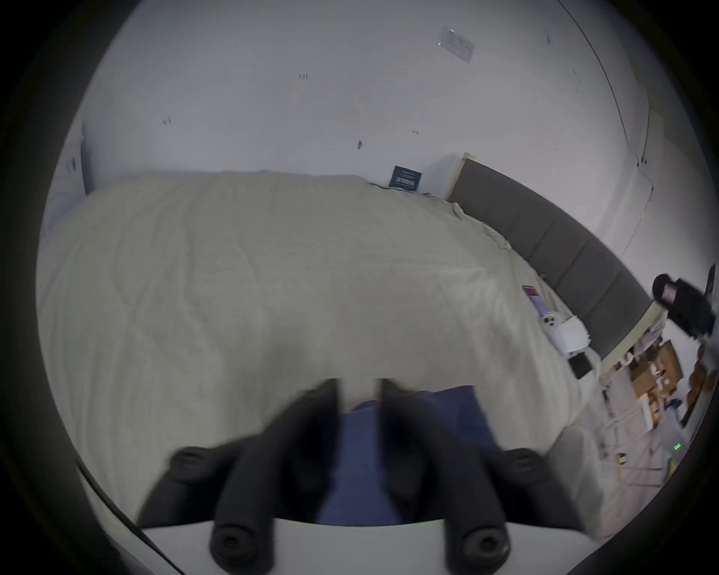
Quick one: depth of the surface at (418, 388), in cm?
around 25.6 centimeters

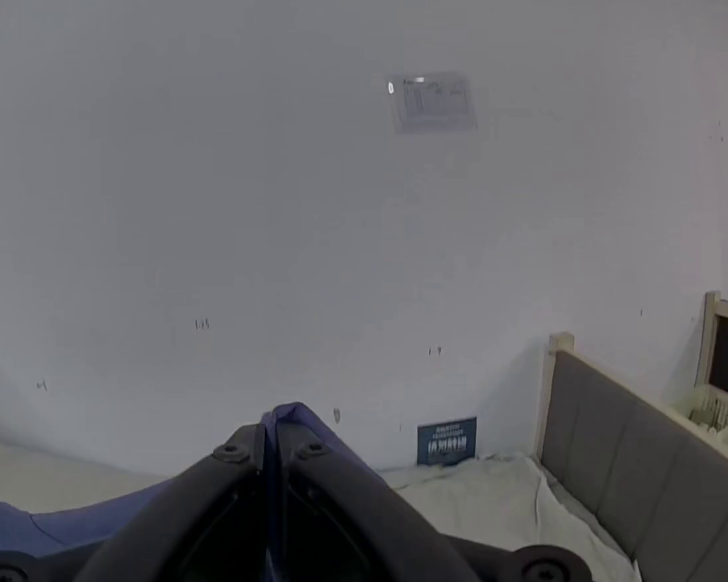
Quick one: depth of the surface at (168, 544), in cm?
around 5.0 centimeters

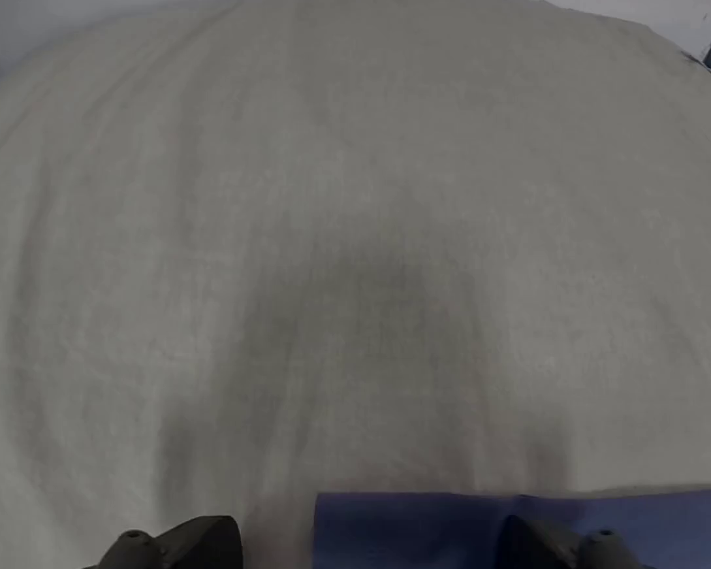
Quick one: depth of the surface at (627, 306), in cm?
around 12.7 centimeters

